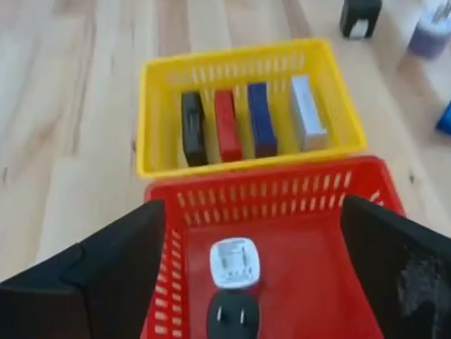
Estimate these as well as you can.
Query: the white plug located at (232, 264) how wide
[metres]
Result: Just about 0.030 metres.
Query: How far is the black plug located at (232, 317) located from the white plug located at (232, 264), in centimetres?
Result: Best guess: 2.9 centimetres.
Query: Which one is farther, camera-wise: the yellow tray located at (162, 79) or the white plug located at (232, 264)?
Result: The yellow tray, by depth.
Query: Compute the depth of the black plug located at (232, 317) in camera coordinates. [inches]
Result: I'd say 7.7 inches.
